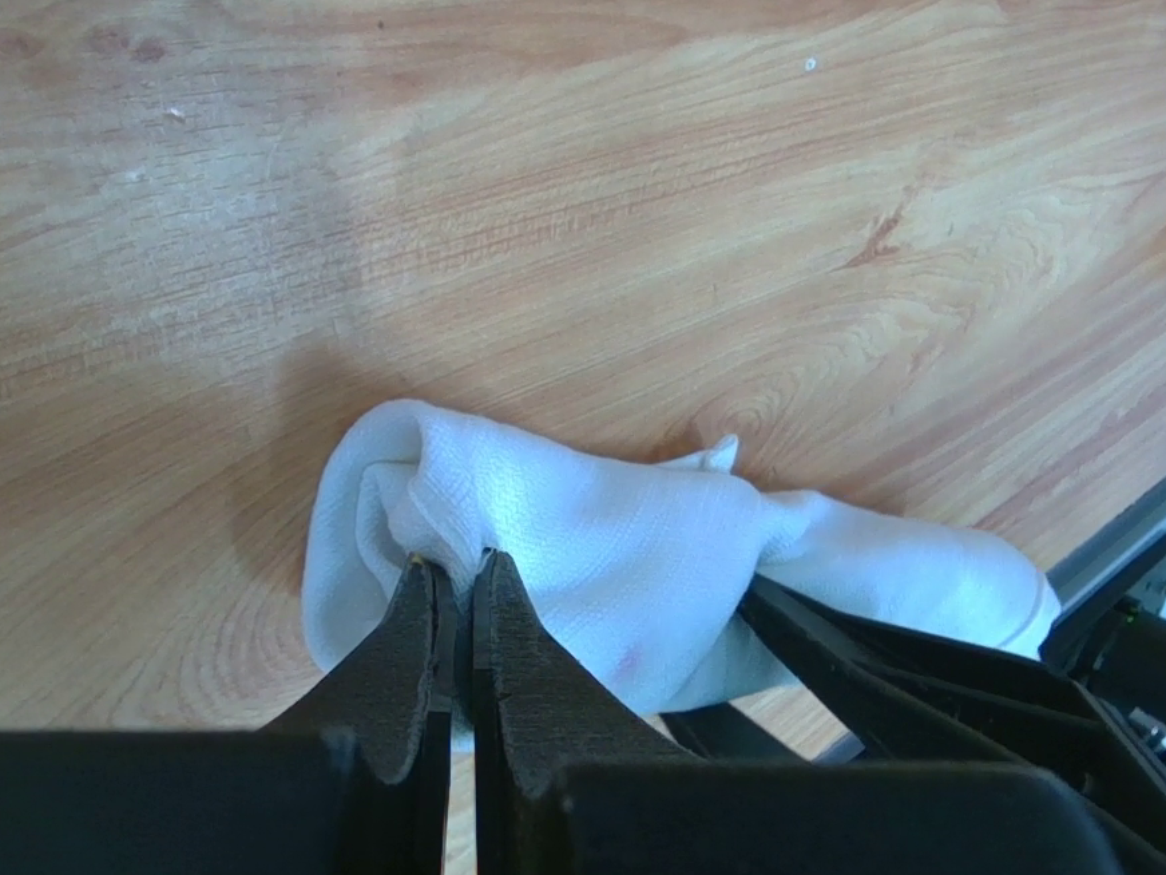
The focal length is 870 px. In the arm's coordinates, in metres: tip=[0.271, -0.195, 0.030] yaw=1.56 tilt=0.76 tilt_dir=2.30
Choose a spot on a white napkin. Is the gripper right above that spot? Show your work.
White napkin: at (639, 543)
Where the gripper would land: (393, 520)
Offset right in the picture: about 0.043 m
Offset up in the picture: about -0.007 m
Picture right, in the arm's axes = (cos(yaw), sin(yaw)) = (cos(1.56), sin(1.56)) = (0.011, 1.000)
Picture up, in the arm's axes = (-sin(yaw), cos(yaw)) = (-1.000, 0.011)
Move = offset right * picture right + offset up * picture up = 0.043 * (0.011, 1.000) + (-0.007) * (-1.000, 0.011) = (0.007, 0.043) m
Target = tip + move = (0.271, -0.195) + (0.007, 0.043) = (0.278, -0.152) m
Length of the move = sqrt(0.007^2 + 0.043^2) = 0.044 m
Lined up (within 0.02 m)? 0.044 >= 0.02, so no
